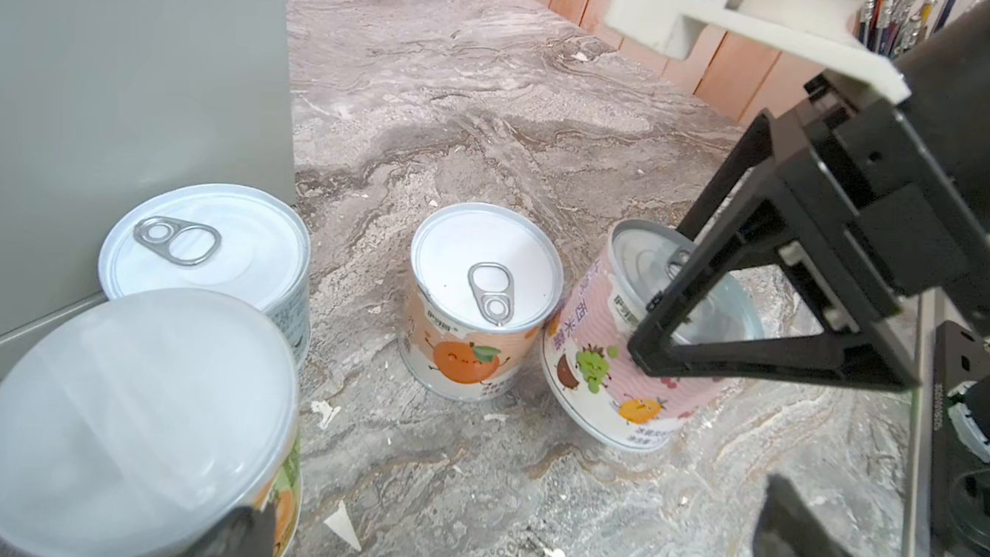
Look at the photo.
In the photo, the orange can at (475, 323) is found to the left of the gripper.
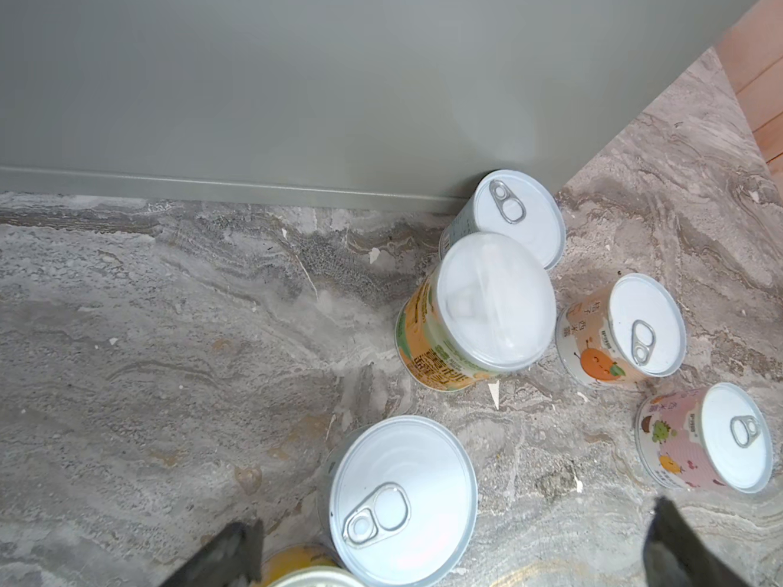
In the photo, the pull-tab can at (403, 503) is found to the left of the gripper.
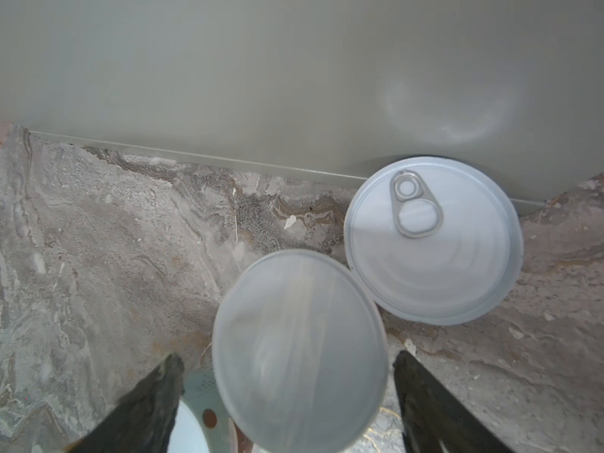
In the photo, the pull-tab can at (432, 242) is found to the right of the gripper.
